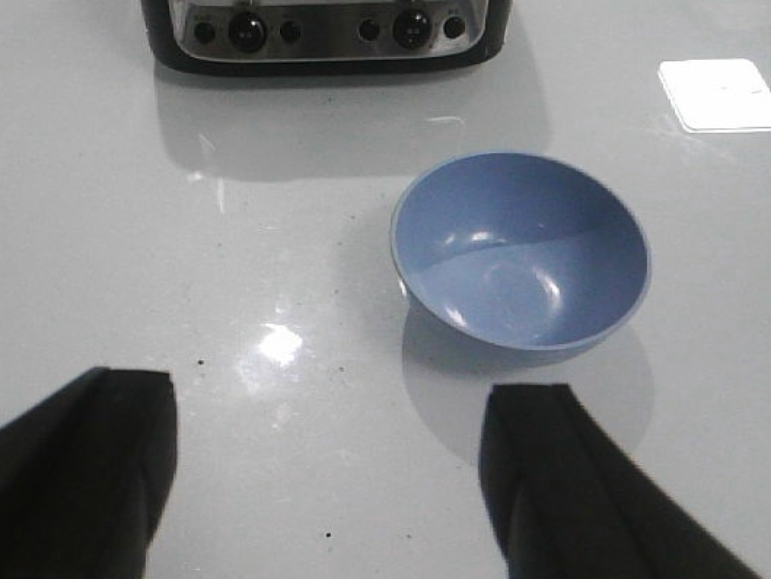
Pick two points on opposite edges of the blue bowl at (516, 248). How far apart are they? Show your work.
Physical span ≈ 13.3 cm
Opposite edges: (395, 210), (644, 293)
Span in the image = √((644 - 395)² + (293 - 210)²) = 262 px
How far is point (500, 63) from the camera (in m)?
0.553
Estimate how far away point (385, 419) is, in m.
0.373
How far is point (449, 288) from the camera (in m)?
0.419
